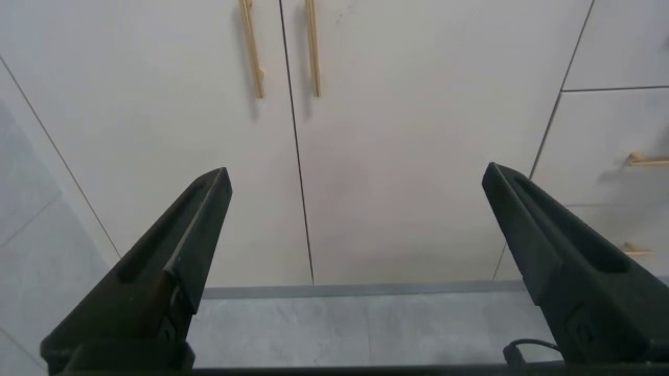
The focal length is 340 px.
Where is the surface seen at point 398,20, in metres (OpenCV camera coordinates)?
(0.082, -0.221, 0.440)

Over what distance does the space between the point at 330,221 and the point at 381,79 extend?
0.28 meters

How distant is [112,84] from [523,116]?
2.012ft

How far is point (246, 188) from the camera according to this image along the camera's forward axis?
0.60 metres

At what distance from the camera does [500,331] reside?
764 mm

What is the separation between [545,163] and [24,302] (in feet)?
2.87

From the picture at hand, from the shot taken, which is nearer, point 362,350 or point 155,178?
point 155,178

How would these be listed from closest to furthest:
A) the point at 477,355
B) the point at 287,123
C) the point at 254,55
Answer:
1. the point at 254,55
2. the point at 287,123
3. the point at 477,355

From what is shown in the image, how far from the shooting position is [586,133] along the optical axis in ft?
1.77

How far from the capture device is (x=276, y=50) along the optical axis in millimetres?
461

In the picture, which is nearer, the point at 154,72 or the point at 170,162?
the point at 154,72

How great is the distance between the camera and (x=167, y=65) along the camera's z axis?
1.538 ft

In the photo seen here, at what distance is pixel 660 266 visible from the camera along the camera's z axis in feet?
2.41

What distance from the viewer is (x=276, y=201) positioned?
0.61 metres

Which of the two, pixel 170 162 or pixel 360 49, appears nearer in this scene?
pixel 360 49

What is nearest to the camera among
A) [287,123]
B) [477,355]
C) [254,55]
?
[254,55]

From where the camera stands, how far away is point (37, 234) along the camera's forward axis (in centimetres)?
54.8

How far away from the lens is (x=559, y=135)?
1.777 feet

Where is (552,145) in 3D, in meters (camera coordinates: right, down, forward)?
(0.355, -0.074, 0.553)

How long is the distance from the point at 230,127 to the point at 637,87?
61.2cm

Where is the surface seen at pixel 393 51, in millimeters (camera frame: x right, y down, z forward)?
(80, -190, 464)

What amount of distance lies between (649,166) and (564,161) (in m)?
0.13

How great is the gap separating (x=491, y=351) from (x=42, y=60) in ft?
3.13
